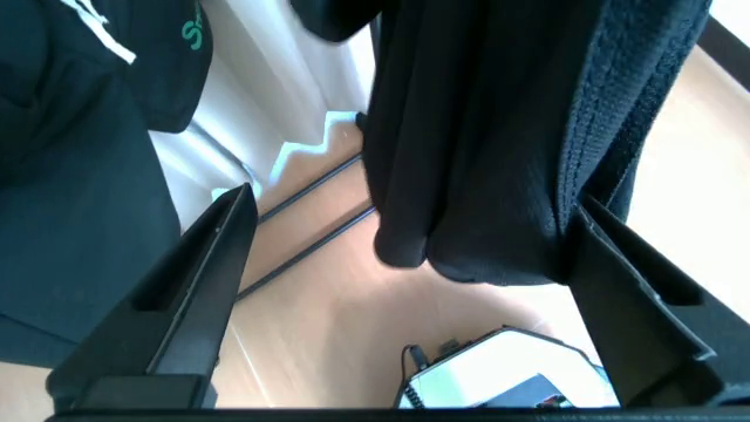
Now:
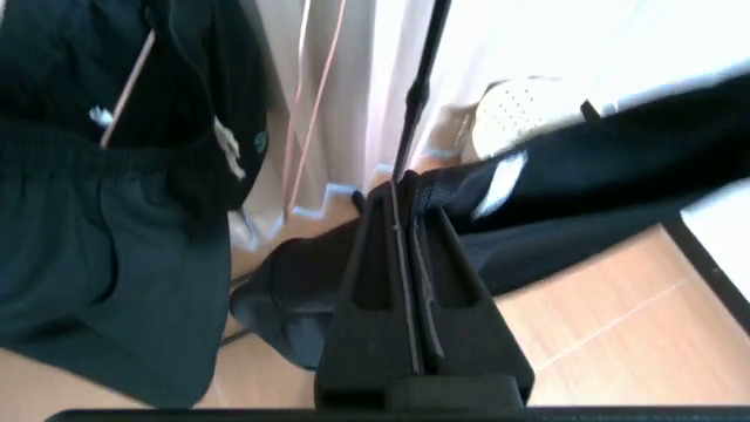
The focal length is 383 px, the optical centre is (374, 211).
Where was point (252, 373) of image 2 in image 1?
[275, 326]
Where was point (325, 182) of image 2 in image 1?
[323, 111]
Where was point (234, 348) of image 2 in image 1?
[254, 301]
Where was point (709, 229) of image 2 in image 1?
out of view
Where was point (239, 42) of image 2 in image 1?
out of view
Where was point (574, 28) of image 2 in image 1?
out of view
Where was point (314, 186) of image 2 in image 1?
[305, 112]
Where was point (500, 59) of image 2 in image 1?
out of view
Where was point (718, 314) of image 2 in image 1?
out of view
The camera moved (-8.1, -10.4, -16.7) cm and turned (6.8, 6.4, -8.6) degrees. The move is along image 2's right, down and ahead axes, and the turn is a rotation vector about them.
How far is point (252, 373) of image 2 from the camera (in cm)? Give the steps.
Same point in image 1: (275, 326)
Lens distortion: small
With the camera's turn undone = (275, 326) rotated by (-6.8, -6.4, 8.6) degrees = (201, 362)
Disparity in x = 201 - 252 = -51 px
Pixels from centre = 201 - 374 = -173 px
Depth = (focal length * move right - pixels from centre * move ahead) / disparity = (383 * (-8.1) - (-173) * (-16.7)) / (-51) = (-3102.3 - 2889.1) / (-51) = -5991.4 / (-51) = 117.5 cm
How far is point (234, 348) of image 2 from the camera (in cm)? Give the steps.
Same point in image 1: (254, 301)
Lens distortion: small
With the camera's turn undone = (254, 301) rotated by (-6.8, -6.4, 8.6) degrees = (183, 332)
Disparity in x = 183 - 234 = -51 px
Pixels from centre = 183 - 374 = -191 px
Depth = (focal length * move right - pixels from centre * move ahead) / disparity = (383 * (-8.1) - (-191) * (-16.7)) / (-51) = (-3102.3 - 3189.7) / (-51) = -6292 / (-51) = 123.4 cm
